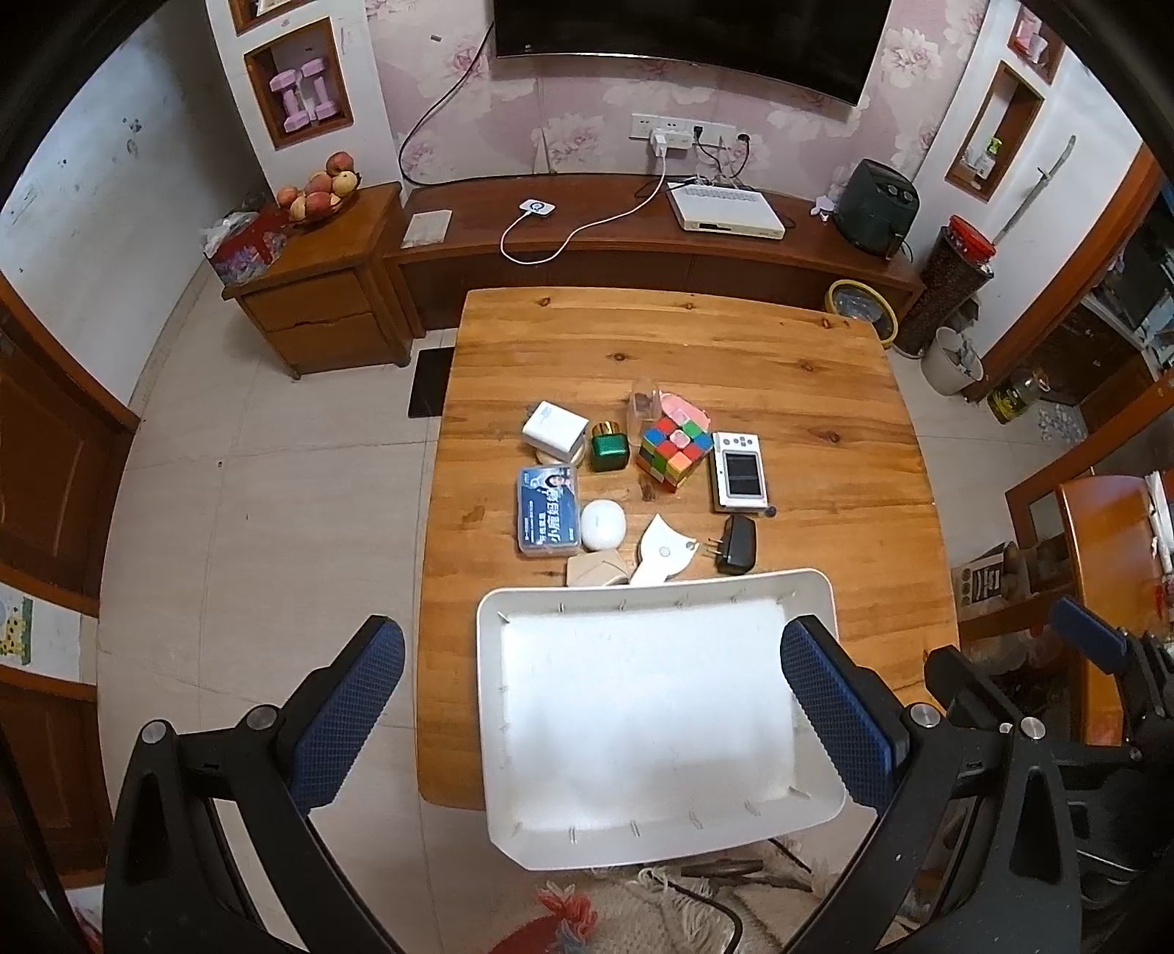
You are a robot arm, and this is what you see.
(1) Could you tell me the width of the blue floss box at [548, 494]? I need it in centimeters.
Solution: 5.8 cm
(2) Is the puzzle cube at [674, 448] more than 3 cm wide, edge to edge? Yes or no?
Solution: yes
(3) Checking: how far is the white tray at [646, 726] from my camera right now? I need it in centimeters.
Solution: 38.4 cm
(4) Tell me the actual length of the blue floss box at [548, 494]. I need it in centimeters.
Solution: 8.8 cm
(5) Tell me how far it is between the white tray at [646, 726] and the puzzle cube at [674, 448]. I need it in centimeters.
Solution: 27.2 cm
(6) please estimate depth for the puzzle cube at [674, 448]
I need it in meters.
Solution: 0.438 m
